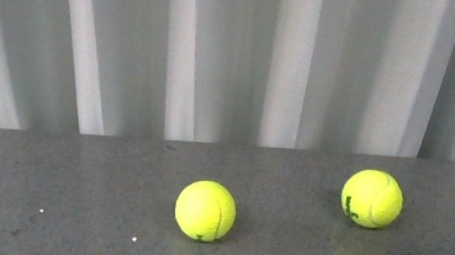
From this photo, how wide is the lettered tennis ball seen at [204, 205] (metres)?
Close to 0.065 meters.
